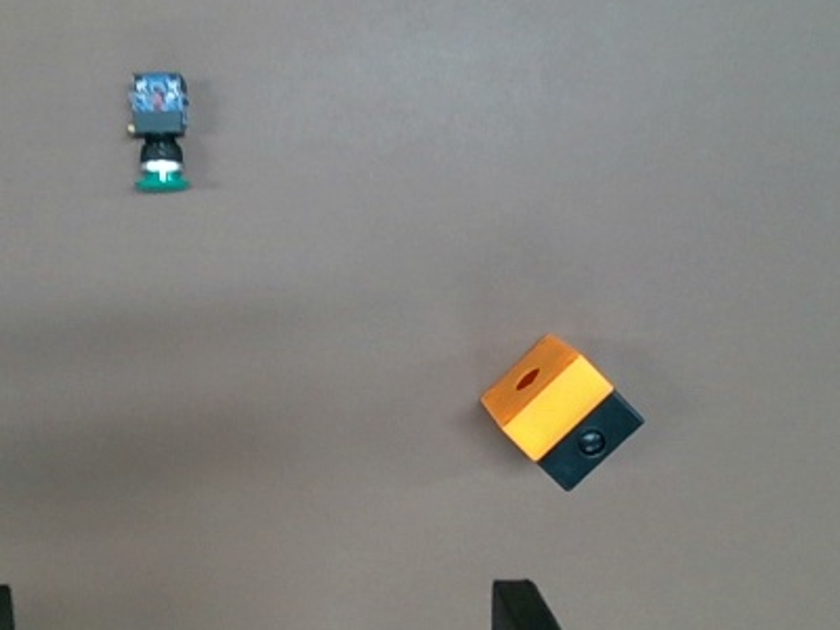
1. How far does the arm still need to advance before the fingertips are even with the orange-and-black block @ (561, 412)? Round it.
37 cm more.
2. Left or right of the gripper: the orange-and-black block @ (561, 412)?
It's right for the orange-and-black block @ (561, 412).
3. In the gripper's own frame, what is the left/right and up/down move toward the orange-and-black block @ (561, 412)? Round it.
Shift 18 cm to the right and 6 cm down.
